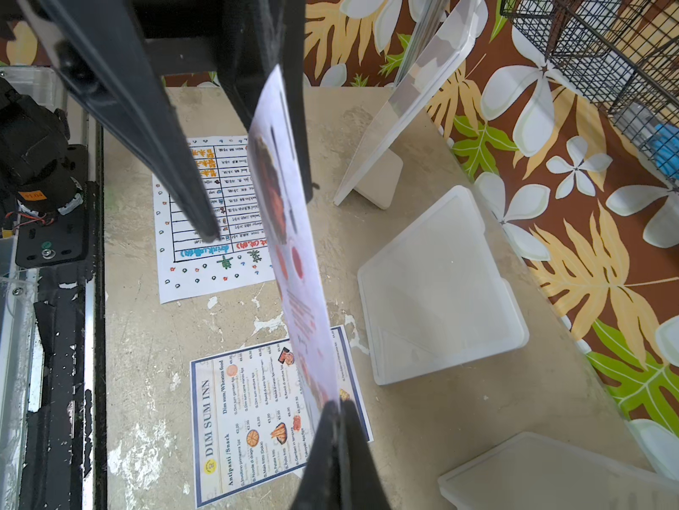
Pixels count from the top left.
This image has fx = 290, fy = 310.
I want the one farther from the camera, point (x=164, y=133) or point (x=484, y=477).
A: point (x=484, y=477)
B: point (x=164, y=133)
A
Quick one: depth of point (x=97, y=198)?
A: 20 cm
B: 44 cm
B
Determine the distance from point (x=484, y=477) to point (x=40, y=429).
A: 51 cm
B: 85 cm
A
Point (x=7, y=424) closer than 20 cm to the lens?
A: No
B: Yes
A
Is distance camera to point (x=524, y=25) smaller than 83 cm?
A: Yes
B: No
A
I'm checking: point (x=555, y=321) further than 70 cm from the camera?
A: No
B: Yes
A
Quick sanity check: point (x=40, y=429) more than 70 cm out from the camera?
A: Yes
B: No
B
